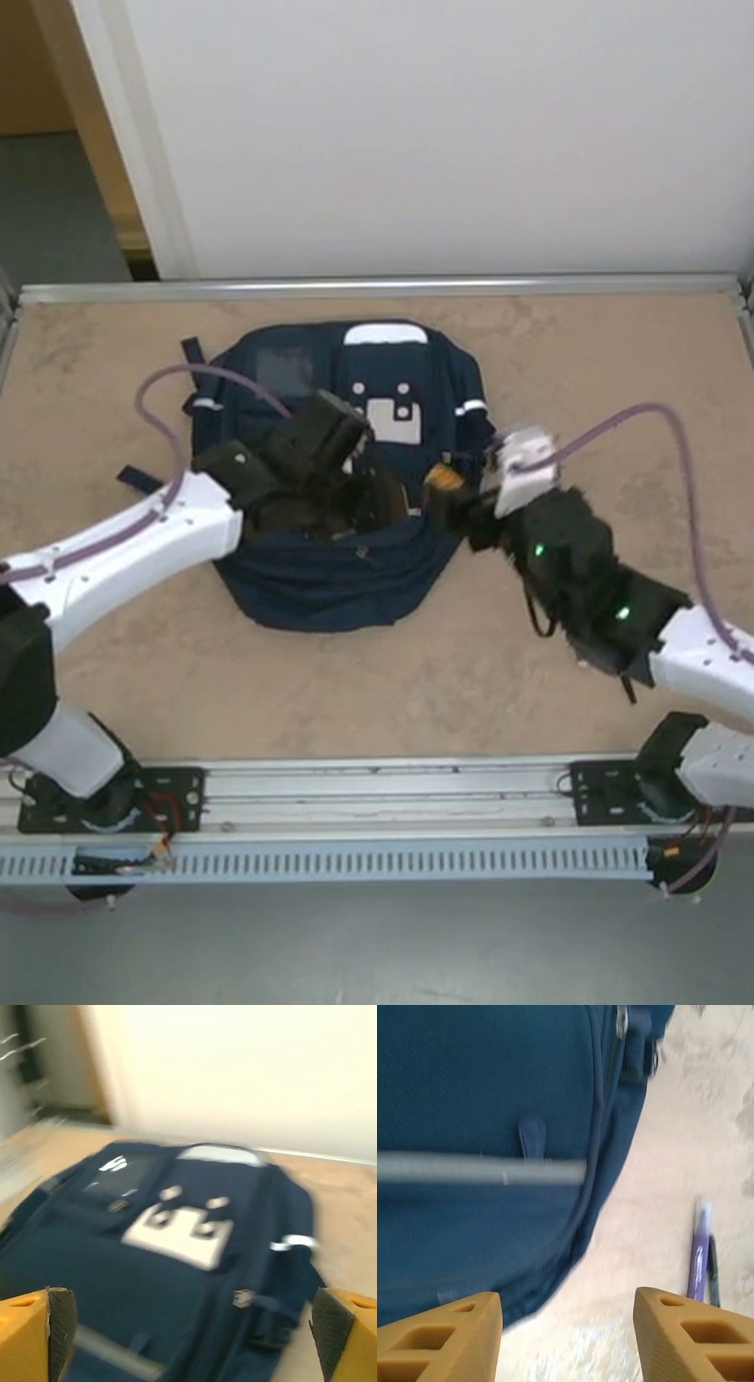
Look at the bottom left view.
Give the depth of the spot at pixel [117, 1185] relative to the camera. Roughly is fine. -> 432 mm
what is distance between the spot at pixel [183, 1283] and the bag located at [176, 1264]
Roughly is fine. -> 23 mm
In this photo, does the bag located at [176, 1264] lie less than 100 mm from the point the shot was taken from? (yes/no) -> No
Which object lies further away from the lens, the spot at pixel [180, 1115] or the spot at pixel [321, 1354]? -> The spot at pixel [180, 1115]
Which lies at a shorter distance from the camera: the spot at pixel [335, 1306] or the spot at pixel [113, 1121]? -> The spot at pixel [335, 1306]
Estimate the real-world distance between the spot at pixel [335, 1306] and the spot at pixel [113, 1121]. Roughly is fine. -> 797 mm
